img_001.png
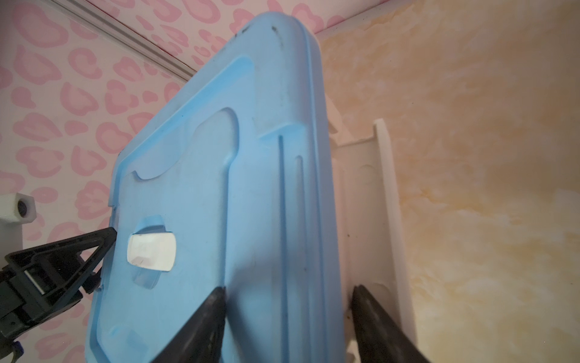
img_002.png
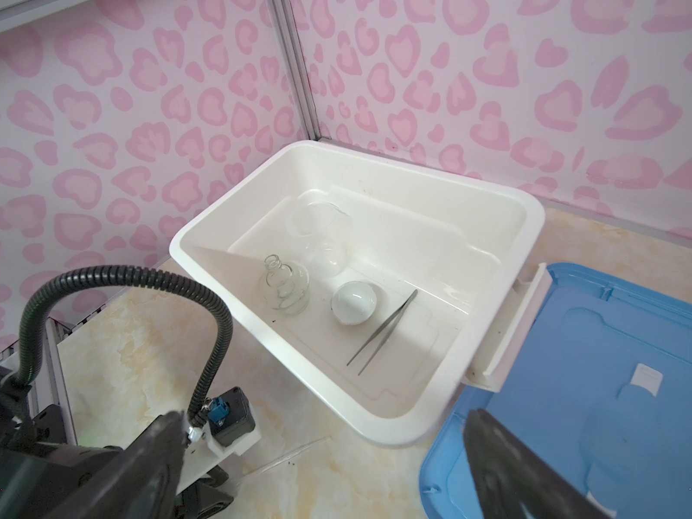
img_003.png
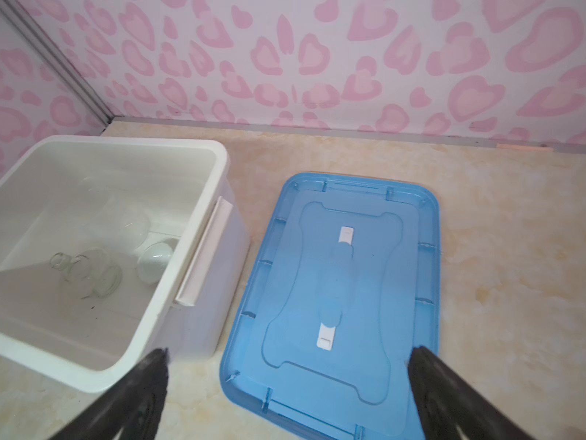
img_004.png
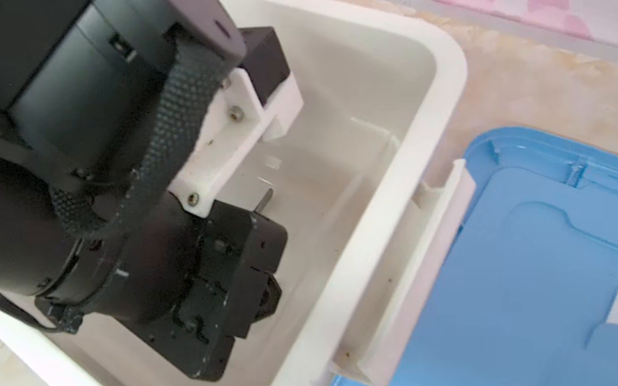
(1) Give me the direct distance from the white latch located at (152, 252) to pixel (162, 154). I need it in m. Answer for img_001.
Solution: approx 0.079 m
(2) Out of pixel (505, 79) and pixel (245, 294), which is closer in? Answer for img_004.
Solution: Pixel (245, 294) is in front.
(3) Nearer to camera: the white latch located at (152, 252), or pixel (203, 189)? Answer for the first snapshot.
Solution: The nearer one is pixel (203, 189).
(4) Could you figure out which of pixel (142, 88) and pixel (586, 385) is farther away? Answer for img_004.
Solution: pixel (586, 385)
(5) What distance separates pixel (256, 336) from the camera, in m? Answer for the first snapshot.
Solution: It's roughly 0.079 m from the lens.
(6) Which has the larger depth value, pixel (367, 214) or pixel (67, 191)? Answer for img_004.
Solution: Pixel (367, 214) is the farther one.
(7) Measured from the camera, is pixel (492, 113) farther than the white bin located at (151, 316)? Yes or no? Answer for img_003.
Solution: Yes.
